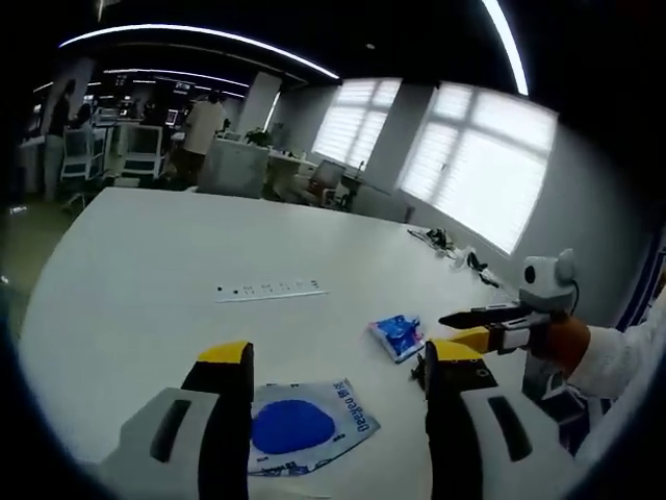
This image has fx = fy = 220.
depth reading for pixel (411,130) ... 2.60 m
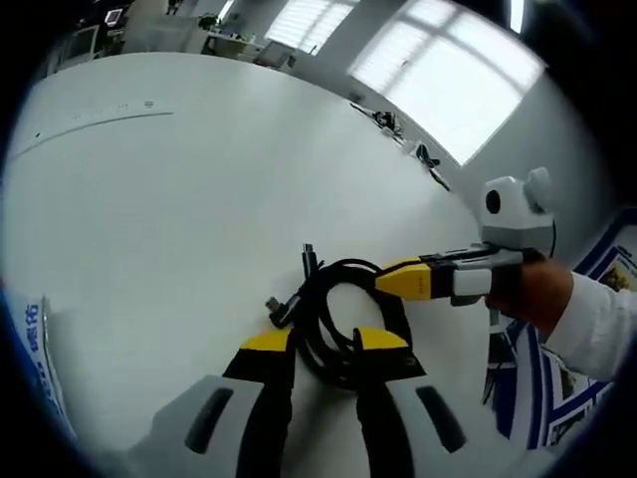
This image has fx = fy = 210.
depth reading for pixel (151,276) ... 0.09 m
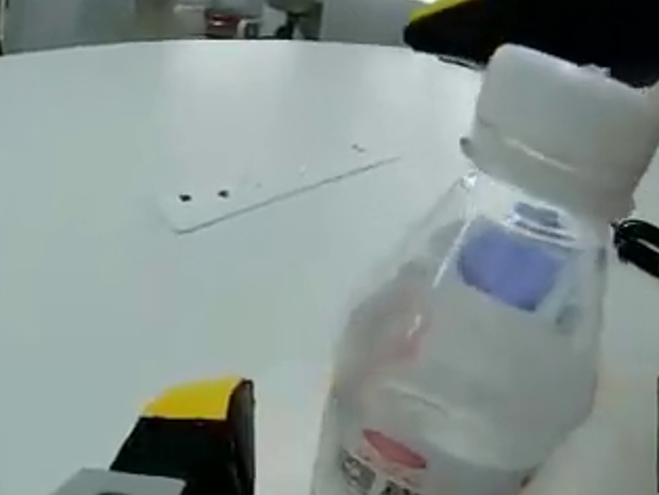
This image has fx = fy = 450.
depth reading for pixel (647,271) ... 0.37 m
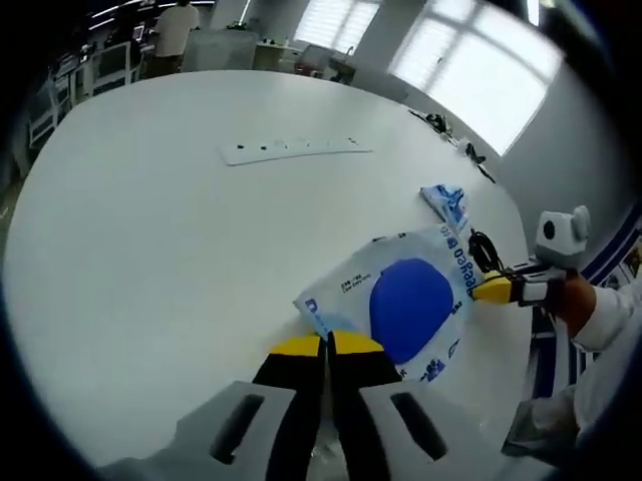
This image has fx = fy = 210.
depth reading for pixel (384,336) ... 0.13 m
